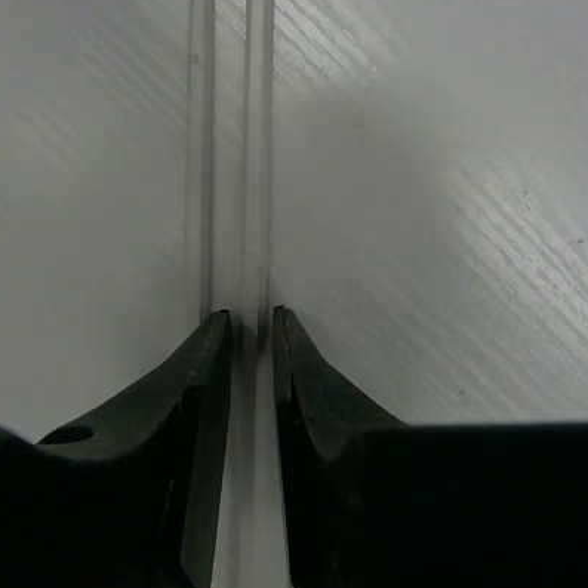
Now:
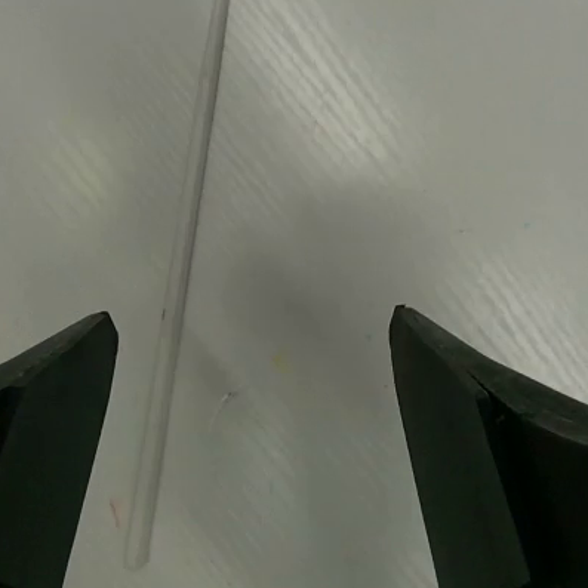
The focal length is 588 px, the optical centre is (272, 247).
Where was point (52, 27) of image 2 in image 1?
out of view
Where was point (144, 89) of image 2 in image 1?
[122, 96]
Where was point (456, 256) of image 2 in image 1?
[578, 278]
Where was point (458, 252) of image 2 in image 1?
[580, 272]
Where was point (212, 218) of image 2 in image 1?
[241, 262]
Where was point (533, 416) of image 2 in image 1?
on the gripper
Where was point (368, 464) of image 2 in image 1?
hidden
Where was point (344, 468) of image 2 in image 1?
hidden
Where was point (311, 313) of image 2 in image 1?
[388, 369]
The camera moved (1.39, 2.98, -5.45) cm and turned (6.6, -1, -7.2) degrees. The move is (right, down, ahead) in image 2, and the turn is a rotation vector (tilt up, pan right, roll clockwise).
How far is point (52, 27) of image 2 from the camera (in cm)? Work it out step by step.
Match in image 1: out of view, so can't triangulate
Depth ≈ 20.4 cm
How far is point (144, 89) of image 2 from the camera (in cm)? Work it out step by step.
Match in image 1: (122, 96)
Lens distortion: small
Corrected for the turn = (122, 96) rotated by (-6.6, 1, 7.2) degrees = (152, 150)
Parallax in y = 150 − 89 = 61 px
Pixels from centre = 150 − 247 = -97 px
Depth = (focal length × move down − pixels from centre × move ahead) ÷ parallax = (588 × 2.98 − (-97) × (-5.45)) ÷ 61 = (1752.24 − 528.65) ÷ 61 = 1223.59 ÷ 61 = 20.1 cm
